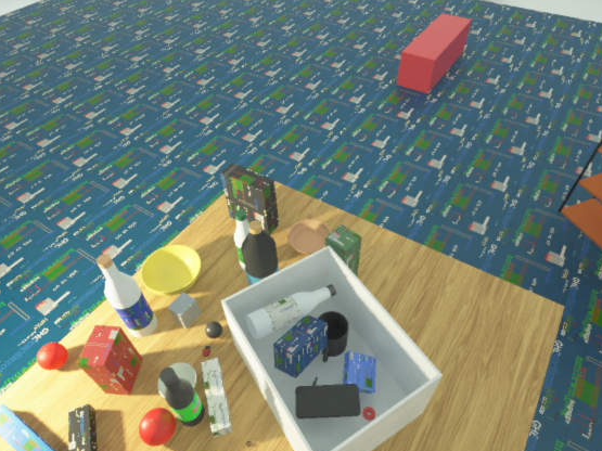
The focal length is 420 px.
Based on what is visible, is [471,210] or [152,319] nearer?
[152,319]

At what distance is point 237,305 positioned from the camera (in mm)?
1010

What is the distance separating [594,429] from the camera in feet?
5.035

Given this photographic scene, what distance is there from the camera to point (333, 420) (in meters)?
0.998

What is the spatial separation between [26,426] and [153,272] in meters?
0.477

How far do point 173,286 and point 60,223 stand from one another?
55.64 inches

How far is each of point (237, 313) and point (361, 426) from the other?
39.4 cm

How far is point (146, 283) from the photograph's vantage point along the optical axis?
4.034ft

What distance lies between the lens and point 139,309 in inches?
42.61

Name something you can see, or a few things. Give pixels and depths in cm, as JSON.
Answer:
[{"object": "phone", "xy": [327, 401], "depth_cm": 95.6}, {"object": "block", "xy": [184, 310], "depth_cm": 113.2}, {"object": "mug", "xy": [335, 332], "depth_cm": 114.6}, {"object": "box", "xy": [111, 360], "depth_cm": 95.4}]

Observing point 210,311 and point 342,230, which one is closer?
point 342,230

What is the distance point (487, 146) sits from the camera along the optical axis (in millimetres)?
2651

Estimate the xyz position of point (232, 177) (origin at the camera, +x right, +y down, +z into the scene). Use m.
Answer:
(-0.208, -0.147, 1.289)

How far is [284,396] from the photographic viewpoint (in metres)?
1.039

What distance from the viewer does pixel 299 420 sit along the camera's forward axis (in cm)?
100.0

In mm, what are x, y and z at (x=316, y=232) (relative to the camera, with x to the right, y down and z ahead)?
(50, 23, 1386)

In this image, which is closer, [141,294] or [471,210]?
[141,294]

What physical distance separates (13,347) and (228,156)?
1491 mm
